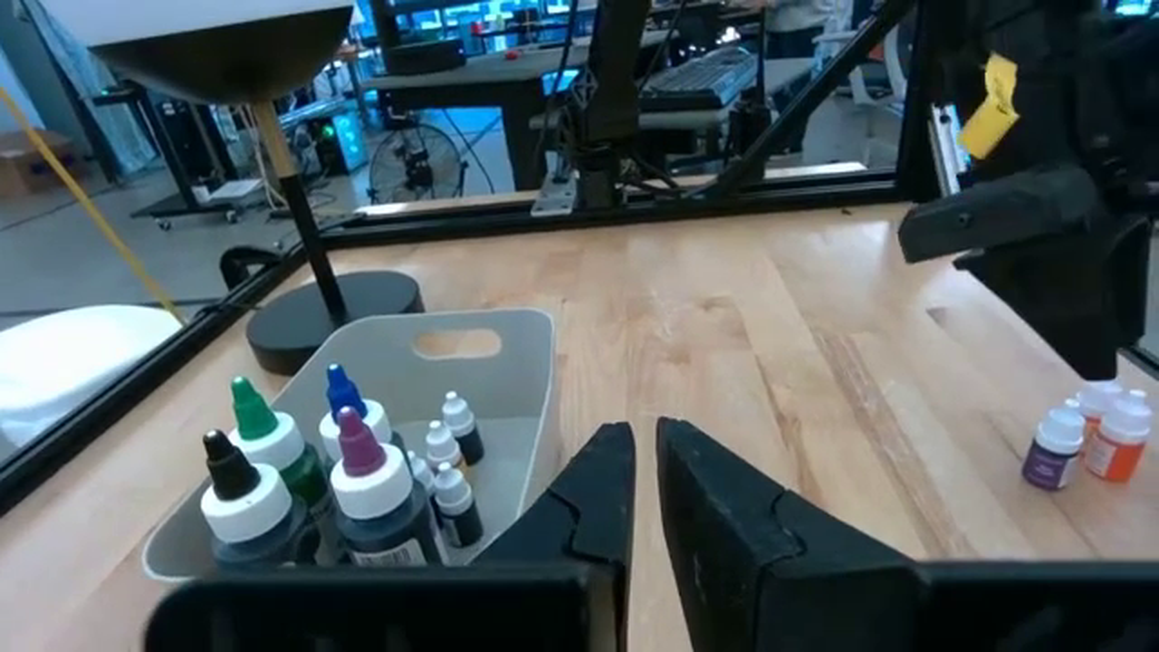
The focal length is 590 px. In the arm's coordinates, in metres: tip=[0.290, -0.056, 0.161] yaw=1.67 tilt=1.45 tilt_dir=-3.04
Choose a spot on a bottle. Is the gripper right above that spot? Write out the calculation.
Bottle: at (267, 536)
Going straight down, the gripper lands: below the image
Offset right in the image: about -0.136 m
Offset up in the image: about 0.071 m
Image right, in the arm's axes = (cos(yaw), sin(yaw)) = (cos(1.67), sin(1.67)) = (-0.099, 0.995)
Image up, in the arm's axes = (-sin(yaw), cos(yaw)) = (-0.995, -0.099)
Move = offset right * image right + offset up * image up = -0.136 * (-0.099, 0.995) + 0.071 * (-0.995, -0.099) = (-0.057, -0.142) m
New position = tip + move = (0.290, -0.056) + (-0.057, -0.142) = (0.233, -0.198) m
Distance to move = sqrt((-0.057)^2 + (-0.142)^2) = 0.153 m
Lined up (within 0.02 m)? 0.153 >= 0.02, so no
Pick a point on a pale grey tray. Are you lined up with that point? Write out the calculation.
Pale grey tray: at (504, 381)
Going straight down, the gripper lands: below the image
Offset right in the image: about -0.071 m
Offset up in the image: about 0.235 m
Image right, in the arm's axes = (cos(yaw), sin(yaw)) = (cos(1.67), sin(1.67)) = (-0.099, 0.995)
Image up, in the arm's axes = (-sin(yaw), cos(yaw)) = (-0.995, -0.099)
Move = offset right * image right + offset up * image up = -0.071 * (-0.099, 0.995) + 0.235 * (-0.995, -0.099) = (-0.227, -0.094) m
New position = tip + move = (0.290, -0.056) + (-0.227, -0.094) = (0.063, -0.150) m
Distance to move = sqrt((-0.227)^2 + (-0.094)^2) = 0.246 m
Lined up (within 0.02 m)? 0.246 >= 0.02, so no
